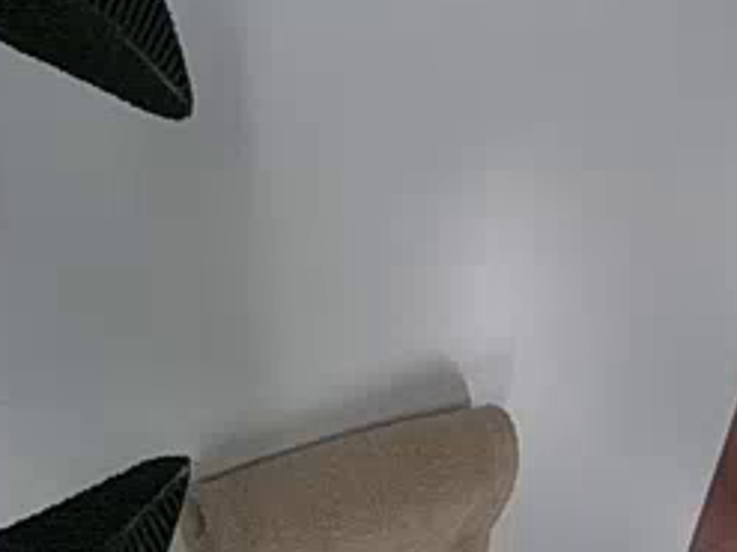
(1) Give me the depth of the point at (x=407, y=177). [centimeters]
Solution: Roughly 29.3 centimeters from the viewpoint.
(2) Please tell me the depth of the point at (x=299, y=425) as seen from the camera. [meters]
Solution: It's roughly 0.327 meters from the lens.
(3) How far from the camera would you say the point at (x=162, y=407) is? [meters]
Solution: 0.291 meters from the camera.
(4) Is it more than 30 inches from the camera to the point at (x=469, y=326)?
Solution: No.
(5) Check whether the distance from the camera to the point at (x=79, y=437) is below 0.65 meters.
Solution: Yes.
